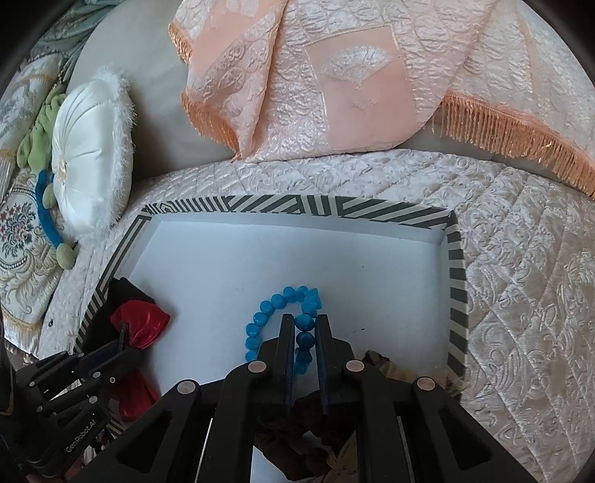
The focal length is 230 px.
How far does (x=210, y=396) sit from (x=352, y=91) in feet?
0.854

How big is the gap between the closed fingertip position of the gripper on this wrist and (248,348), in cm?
4.1

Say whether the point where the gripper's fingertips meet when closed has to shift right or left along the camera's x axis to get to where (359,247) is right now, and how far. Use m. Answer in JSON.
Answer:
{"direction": "right", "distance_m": 0.042}

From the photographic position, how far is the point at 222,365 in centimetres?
14.4

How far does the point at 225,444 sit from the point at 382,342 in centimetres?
10.7

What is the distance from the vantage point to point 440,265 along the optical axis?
0.133 meters

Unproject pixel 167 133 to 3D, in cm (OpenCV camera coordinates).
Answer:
(-25.2, -24.8, 33.3)

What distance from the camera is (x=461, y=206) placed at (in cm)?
16.3

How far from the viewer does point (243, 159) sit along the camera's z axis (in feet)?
0.966

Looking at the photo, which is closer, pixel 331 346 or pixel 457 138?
pixel 331 346

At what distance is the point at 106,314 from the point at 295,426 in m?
0.195

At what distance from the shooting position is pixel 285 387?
2.79 inches

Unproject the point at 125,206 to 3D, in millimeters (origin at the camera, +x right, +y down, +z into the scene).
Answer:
(-330, -108, 332)

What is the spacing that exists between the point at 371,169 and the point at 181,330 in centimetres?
23.8

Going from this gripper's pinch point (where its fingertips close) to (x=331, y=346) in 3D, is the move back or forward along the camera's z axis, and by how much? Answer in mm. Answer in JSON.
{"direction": "back", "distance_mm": 38}

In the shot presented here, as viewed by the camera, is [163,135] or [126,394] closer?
[126,394]

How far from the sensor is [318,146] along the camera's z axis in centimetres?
24.0

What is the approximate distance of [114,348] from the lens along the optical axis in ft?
0.451

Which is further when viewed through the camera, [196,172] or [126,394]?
[196,172]

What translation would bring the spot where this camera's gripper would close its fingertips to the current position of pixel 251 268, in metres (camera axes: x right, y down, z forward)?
(-0.039, -0.033, 0.052)

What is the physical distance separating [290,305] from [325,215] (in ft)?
0.231

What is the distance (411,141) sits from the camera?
20.8 cm

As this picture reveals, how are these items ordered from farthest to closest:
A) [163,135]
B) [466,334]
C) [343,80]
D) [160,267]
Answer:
[163,135], [160,267], [343,80], [466,334]

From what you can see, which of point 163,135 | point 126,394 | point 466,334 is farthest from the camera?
point 163,135

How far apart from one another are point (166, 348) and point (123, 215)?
34.0 centimetres

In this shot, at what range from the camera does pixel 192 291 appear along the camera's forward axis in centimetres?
18.6

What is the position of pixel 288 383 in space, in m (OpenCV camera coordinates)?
(-0.004, 0.042, 0.073)
